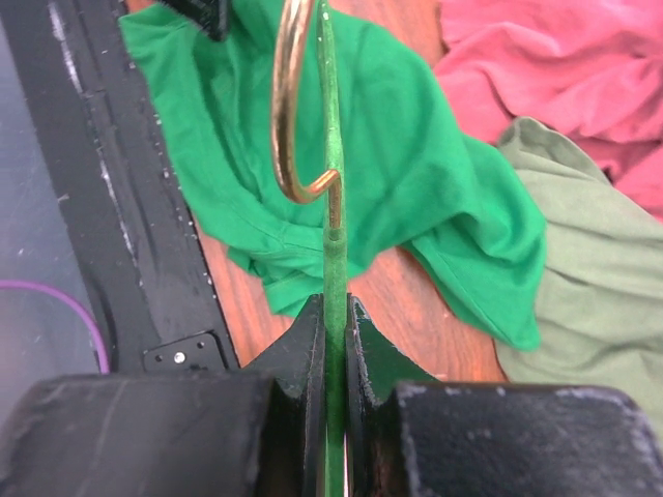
Which of the point at x=376, y=16 and the point at x=439, y=130 is the camera farther from?
Answer: the point at x=376, y=16
Find the depth of the point at x=66, y=155. A rough figure will do.
Answer: 372 millimetres
So how far away from us is the point at x=529, y=289 in this picture? A rough figure will do.
Answer: 321 millimetres
Give me the range from the camera to the point at x=448, y=84. A rough figure will do.
Answer: 369 millimetres
Along the viewing direction, how far away is the point at x=26, y=194? A rough figure will do.
Answer: 370 millimetres
how far is the point at x=439, y=130 from the point at x=529, y=289 in real life
A rough figure will do.
Answer: 145 millimetres
How far is the point at x=16, y=384 from where the picture was taken? A rough figure will do.
Answer: 372 millimetres
Checking: how far is the point at x=16, y=384 from the point at x=448, y=84? A rough figure will do.
Answer: 483 millimetres
